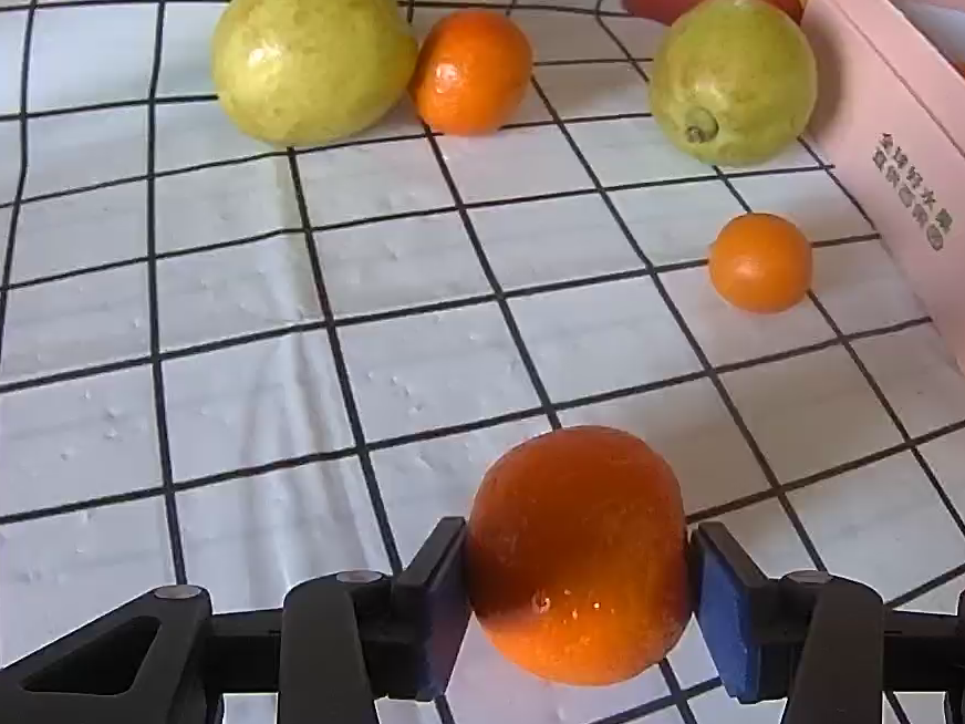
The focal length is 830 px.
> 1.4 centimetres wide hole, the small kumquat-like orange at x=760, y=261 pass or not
no
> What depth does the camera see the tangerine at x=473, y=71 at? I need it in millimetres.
246 millimetres
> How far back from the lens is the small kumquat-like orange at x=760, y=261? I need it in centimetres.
22.5 centimetres
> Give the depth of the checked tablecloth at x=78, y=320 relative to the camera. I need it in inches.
7.7 inches
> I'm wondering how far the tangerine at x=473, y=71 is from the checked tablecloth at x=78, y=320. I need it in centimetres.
13.8 centimetres
